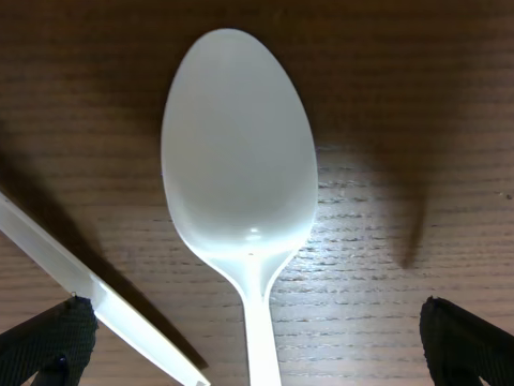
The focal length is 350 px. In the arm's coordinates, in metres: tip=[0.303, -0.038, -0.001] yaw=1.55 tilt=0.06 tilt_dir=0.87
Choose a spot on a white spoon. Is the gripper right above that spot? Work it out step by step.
White spoon: at (242, 184)
Going straight down, the gripper lands at: (248, 291)
Offset right in the picture ≈ -0.002 m
Offset up in the picture ≈ 0.036 m
Picture right, in the arm's axes = (cos(yaw), sin(yaw)) = (cos(1.55), sin(1.55)) = (0.021, 1.000)
Picture up, in the arm's axes = (-sin(yaw), cos(yaw)) = (-1.000, 0.021)
Move = offset right · picture right + offset up · picture up = -0.002 · (0.021, 1.000) + 0.036 · (-1.000, 0.021) = (-0.036, -0.001) m
New position = tip + move = (0.303, -0.038) + (-0.036, -0.001) = (0.267, -0.039) m
Length of the move = √((-0.036)² + (-0.001)²) = 0.036 m
Lined up (within 0.02 m)? 0.036 ≥ 0.02, so no
